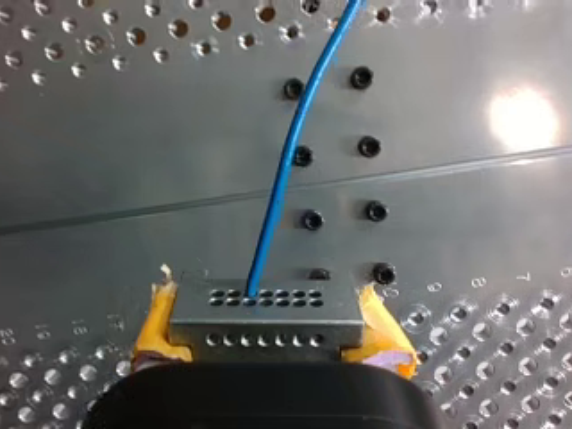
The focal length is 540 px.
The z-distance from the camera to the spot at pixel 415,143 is 24.9 cm.
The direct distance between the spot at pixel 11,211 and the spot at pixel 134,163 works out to 6.9 cm.
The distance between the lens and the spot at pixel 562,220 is 25.2 cm.
